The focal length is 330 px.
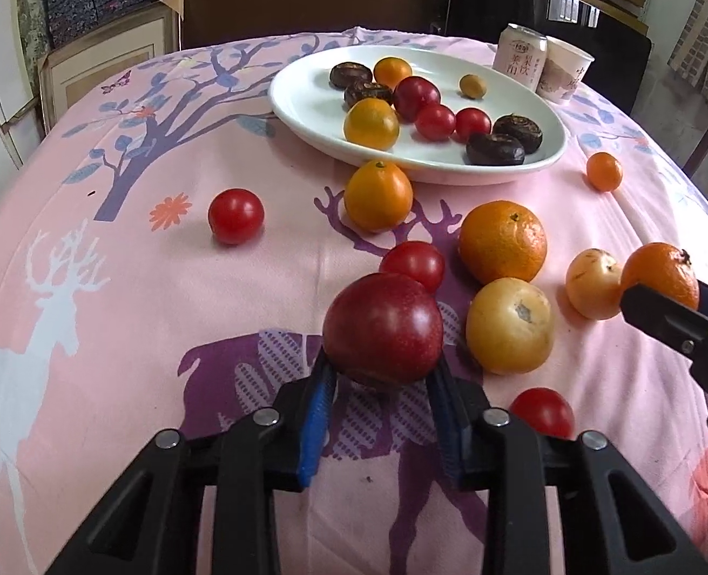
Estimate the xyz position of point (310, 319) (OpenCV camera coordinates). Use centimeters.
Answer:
(-2.1, 1.5, 15.5)

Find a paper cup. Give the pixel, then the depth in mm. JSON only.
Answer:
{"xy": [565, 67], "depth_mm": 288}

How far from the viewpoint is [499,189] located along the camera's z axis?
21.4 centimetres

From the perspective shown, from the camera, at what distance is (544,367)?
0.466ft

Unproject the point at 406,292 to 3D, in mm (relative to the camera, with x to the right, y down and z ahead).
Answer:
(16, 2, 102)

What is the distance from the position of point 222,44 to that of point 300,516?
0.591 metres

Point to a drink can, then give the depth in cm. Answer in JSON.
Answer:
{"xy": [520, 55], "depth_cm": 28.9}

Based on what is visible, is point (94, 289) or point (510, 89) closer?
point (94, 289)

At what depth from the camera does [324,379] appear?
102 millimetres

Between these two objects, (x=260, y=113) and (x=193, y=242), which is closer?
(x=193, y=242)

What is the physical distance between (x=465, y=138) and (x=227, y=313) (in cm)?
20.8

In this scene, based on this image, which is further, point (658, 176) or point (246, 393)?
point (658, 176)

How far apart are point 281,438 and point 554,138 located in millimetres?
282

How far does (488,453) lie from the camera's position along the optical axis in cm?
6.9

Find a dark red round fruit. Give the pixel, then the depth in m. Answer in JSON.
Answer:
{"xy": [382, 327], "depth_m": 0.096}

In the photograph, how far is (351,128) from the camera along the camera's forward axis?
19.8 cm

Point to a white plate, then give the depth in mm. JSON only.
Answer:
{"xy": [297, 95], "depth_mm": 252}

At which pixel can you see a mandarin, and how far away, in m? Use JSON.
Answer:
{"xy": [502, 241], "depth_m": 0.141}

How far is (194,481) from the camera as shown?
67mm

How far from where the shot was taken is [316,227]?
0.185 m

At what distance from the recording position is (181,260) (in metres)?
0.170

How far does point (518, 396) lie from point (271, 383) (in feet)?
0.346
